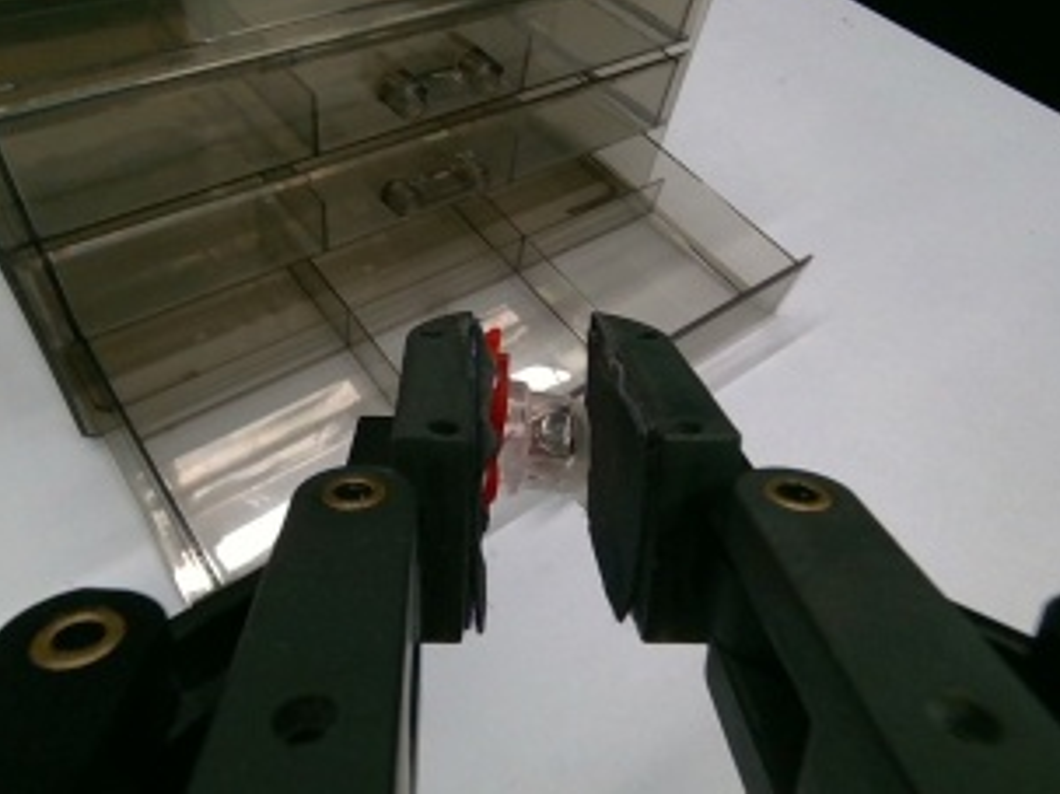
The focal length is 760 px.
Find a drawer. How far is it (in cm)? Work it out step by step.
Pixel: (250, 369)
Endpoints: (131, 472), (712, 195)
Apparent size = √((712 - 131)² + (472 - 195)²) = 644 px
True size ≈ 22.2 cm
Depth = focal length × true size / apparent size = 760 × 22.2 / 644 = 26.2 cm
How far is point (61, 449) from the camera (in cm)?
21.6
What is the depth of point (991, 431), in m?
0.265
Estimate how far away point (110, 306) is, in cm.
19.1
